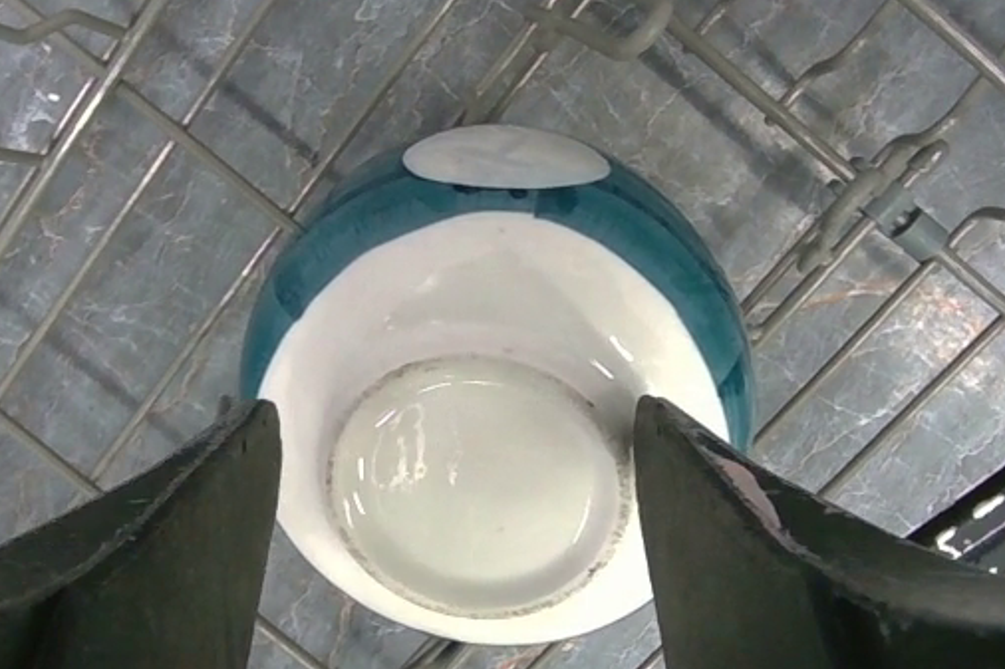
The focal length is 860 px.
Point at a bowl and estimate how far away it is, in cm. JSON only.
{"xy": [495, 294], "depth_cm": 14.8}
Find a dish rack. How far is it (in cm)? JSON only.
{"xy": [14, 54], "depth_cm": 28.0}
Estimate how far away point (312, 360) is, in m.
0.156
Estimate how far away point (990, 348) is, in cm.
27.0
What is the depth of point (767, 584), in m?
0.080
